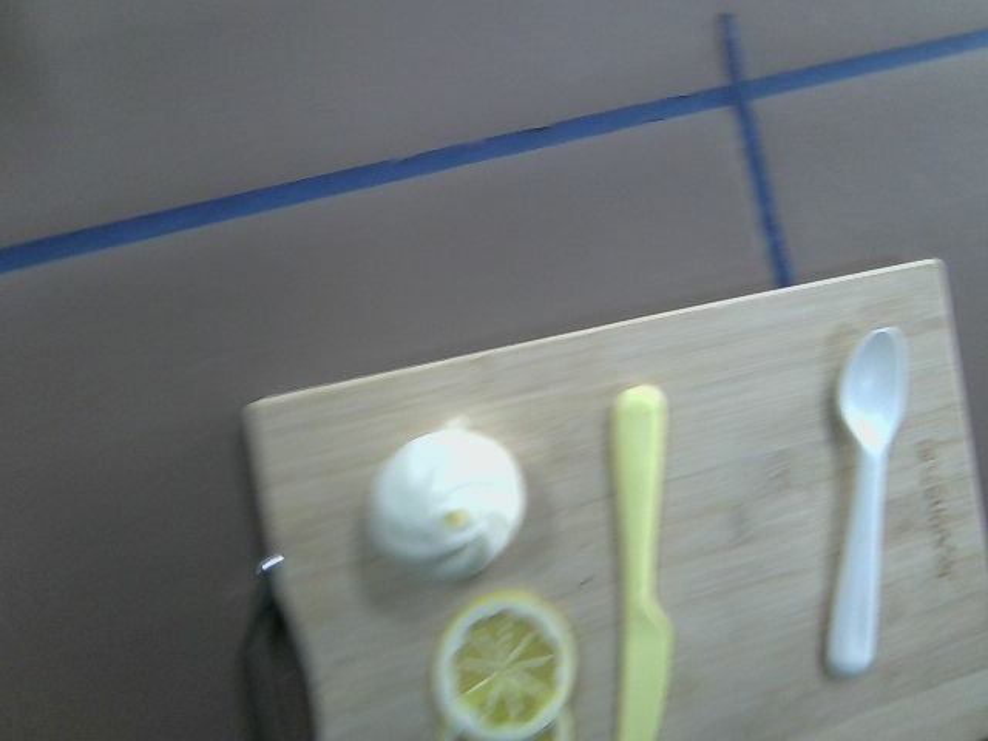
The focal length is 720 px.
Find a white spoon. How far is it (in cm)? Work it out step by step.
Pixel: (872, 378)
Edge pixels: (859, 673), (875, 330)
Span in pixels = sqrt((875 - 859)^2 + (673 - 330)^2) = 343 px
True span: about 16.1 cm
Distance from the camera = focal length * true span / span in pixels = 720 * 16.1 / 343 = 33.8 cm
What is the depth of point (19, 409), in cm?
28.7
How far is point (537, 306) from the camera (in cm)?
32.9
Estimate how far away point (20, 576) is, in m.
0.286
